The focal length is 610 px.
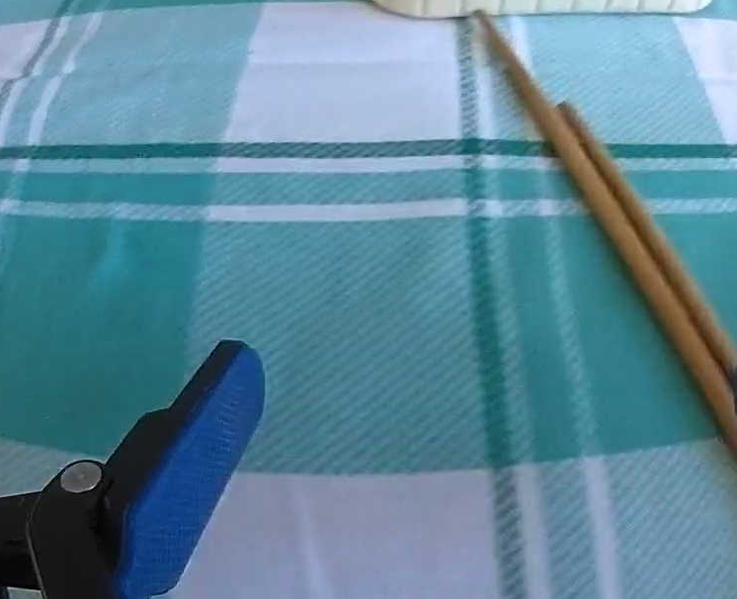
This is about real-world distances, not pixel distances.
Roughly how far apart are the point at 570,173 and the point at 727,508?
0.110 metres

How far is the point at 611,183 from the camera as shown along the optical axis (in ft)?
0.566

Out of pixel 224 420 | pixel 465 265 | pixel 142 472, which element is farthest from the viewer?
pixel 465 265

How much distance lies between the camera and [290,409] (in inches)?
5.95

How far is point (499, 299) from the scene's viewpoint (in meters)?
0.162

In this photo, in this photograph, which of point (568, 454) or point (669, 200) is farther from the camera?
point (669, 200)

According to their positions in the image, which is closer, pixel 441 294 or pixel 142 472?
pixel 142 472

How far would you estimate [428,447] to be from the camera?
14.6 centimetres

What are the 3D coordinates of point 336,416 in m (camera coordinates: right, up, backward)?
(-0.009, -0.029, -0.150)

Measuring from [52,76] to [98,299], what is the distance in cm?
10.4

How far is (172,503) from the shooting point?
8.7cm

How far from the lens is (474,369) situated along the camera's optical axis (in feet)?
0.503

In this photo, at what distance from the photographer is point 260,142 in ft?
0.618

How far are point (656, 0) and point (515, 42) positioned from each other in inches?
2.65

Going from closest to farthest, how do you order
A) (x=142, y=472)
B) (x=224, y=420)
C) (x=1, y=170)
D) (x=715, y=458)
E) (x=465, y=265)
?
(x=142, y=472) < (x=224, y=420) < (x=715, y=458) < (x=465, y=265) < (x=1, y=170)

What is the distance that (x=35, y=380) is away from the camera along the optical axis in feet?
0.510

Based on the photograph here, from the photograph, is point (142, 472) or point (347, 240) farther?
point (347, 240)

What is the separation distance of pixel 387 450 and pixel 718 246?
11.6cm

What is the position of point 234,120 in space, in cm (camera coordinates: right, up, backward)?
(-4.6, 5.7, -19.3)

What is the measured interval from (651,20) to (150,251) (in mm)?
211

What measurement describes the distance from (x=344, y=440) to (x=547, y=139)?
0.369 feet

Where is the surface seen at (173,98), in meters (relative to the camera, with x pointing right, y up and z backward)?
(-0.071, 0.066, -0.199)

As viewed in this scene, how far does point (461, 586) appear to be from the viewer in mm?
130
